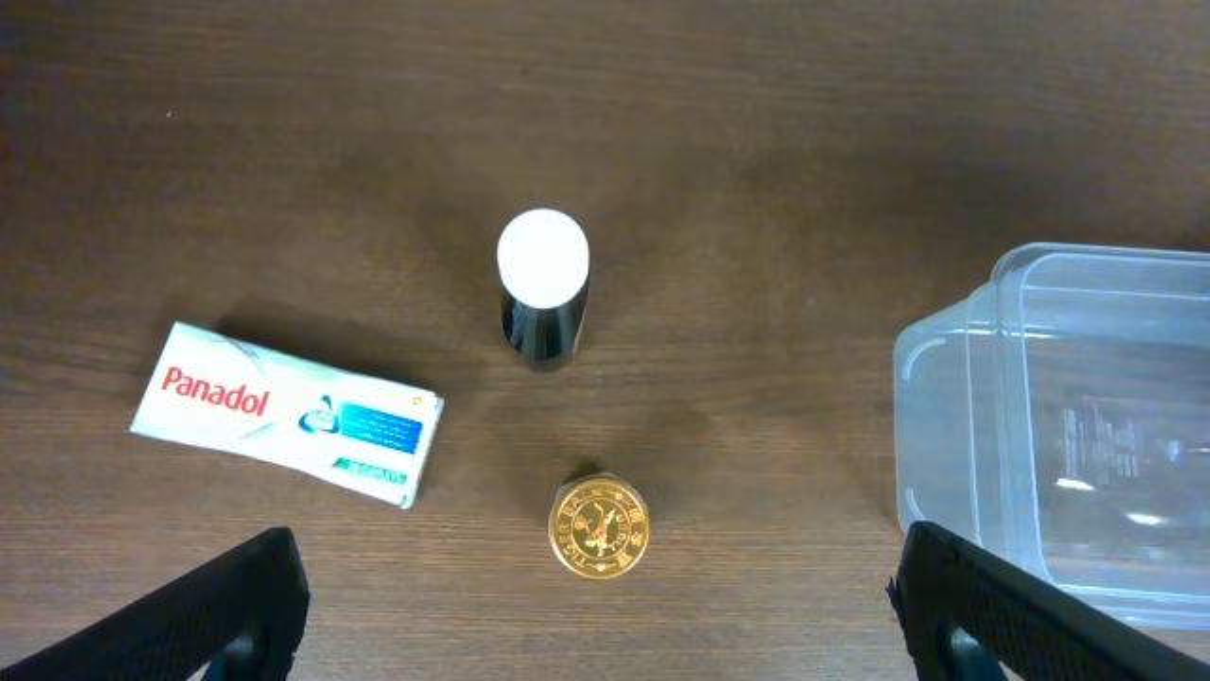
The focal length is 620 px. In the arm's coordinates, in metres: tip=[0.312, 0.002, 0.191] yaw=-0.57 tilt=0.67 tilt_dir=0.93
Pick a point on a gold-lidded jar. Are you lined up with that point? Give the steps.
Gold-lidded jar: pixel (600, 526)
Going straight down, the gripper lands at: (581, 509)
Gap right in the image ~ 0.008 m
Gap up in the image ~ -0.007 m
Image right, in the arm's axes = (cos(yaw), sin(yaw)) = (cos(-0.57), sin(-0.57)) = (0.842, -0.540)
Image up, in the arm's axes = (-sin(yaw), cos(yaw)) = (0.540, 0.842)
Move = gap right * image right + gap up * image up = 0.008 * (0.842, -0.540) + (-0.007) * (0.540, 0.842) = (0.003, -0.010) m
Target = tip + move = (0.312, 0.002) + (0.003, -0.010) = (0.315, -0.008) m
Length of the move = sqrt(0.003**2 + (-0.010)**2) = 0.010 m
Lined up (within 0.02 m)? 0.010 < 0.02, so yes
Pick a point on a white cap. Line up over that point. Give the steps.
White cap: pixel (543, 284)
Going straight down, the gripper lands at: (581, 509)
Gap right in the image ~ -0.016 m
Gap up in the image ~ 0.074 m
Image right, in the arm's axes = (cos(yaw), sin(yaw)) = (cos(-0.57), sin(-0.57)) = (0.842, -0.540)
Image up, in the arm's axes = (-sin(yaw), cos(yaw)) = (0.540, 0.842)
Move = gap right * image right + gap up * image up = -0.016 * (0.842, -0.540) + 0.074 * (0.540, 0.842) = (0.026, 0.071) m
Target = tip + move = (0.312, 0.002) + (0.026, 0.071) = (0.338, 0.073) m
Length of the move = sqrt(0.026**2 + 0.071**2) = 0.076 m
Lined up before moving (within 0.02 m)? 0.076 >= 0.02, so no
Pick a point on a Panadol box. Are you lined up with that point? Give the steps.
Panadol box: pixel (286, 411)
Going straight down, the gripper lands at: (581, 509)
Gap right in the image ~ -0.126 m
Gap up in the image ~ 0.038 m
Image right, in the arm's axes = (cos(yaw), sin(yaw)) = (cos(-0.57), sin(-0.57)) = (0.842, -0.540)
Image up, in the arm's axes = (-sin(yaw), cos(yaw)) = (0.540, 0.842)
Move = gap right * image right + gap up * image up = -0.126 * (0.842, -0.540) + 0.038 * (0.540, 0.842) = (-0.086, 0.100) m
Target = tip + move = (0.312, 0.002) + (-0.086, 0.100) = (0.226, 0.102) m
Length of the move = sqrt((-0.086)**2 + 0.100**2) = 0.132 m
Lined up (within 0.02 m)? 0.132 >= 0.02, so no
